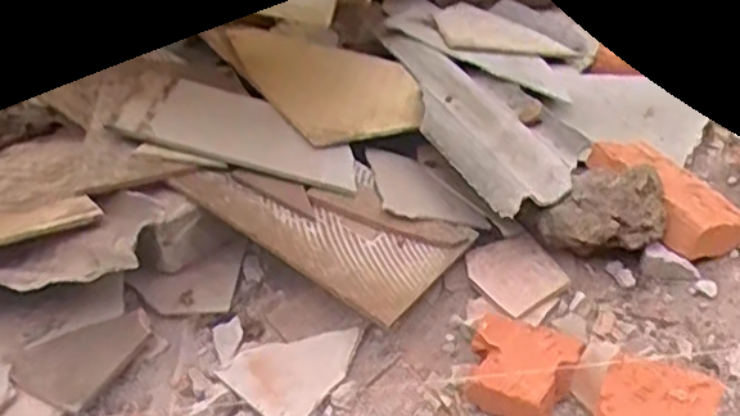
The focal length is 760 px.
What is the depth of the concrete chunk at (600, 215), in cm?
75.6
